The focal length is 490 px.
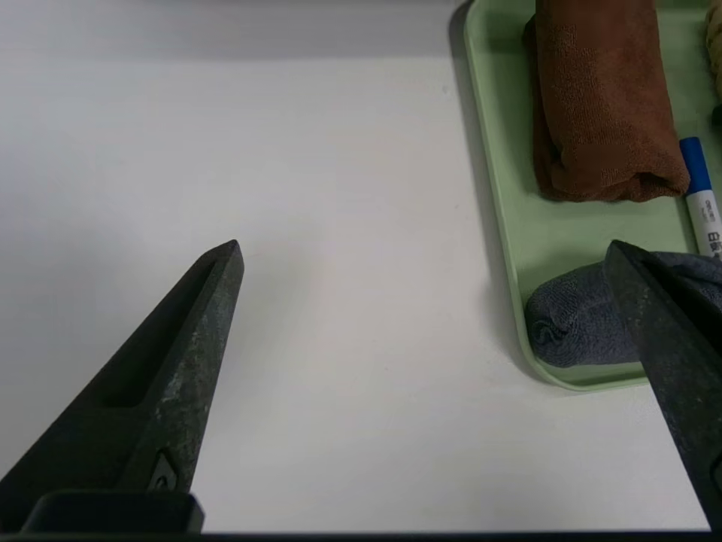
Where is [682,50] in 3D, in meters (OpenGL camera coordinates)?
(0.237, 0.162, -0.344)

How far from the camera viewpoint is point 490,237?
29.7 cm

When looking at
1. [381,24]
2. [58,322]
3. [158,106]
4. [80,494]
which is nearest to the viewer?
[80,494]

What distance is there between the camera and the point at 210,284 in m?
0.104

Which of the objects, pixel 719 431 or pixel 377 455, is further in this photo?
pixel 377 455

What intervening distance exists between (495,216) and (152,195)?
20.4 centimetres

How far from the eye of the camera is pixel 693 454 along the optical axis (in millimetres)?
84

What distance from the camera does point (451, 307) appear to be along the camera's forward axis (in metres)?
0.284

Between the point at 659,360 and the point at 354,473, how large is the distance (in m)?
0.197

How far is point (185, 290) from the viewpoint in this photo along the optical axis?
0.333 feet

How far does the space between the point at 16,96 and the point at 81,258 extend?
0.346ft

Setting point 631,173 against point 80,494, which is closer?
point 80,494

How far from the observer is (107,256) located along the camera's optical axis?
26.9cm

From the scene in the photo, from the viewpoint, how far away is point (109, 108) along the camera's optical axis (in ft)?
0.945

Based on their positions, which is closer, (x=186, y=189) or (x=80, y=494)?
(x=80, y=494)

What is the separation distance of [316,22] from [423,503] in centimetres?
30.0

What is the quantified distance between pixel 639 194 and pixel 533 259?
77 millimetres

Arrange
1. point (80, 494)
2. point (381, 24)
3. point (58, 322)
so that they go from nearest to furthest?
point (80, 494) < point (58, 322) < point (381, 24)

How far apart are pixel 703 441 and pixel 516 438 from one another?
0.667ft

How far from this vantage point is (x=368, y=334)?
0.275 metres

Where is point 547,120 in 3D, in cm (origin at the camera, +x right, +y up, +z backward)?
(11.3, 9.1, -28.8)

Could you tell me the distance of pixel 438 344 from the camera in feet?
0.914

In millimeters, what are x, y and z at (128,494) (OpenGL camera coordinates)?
(-29, -28, -62)
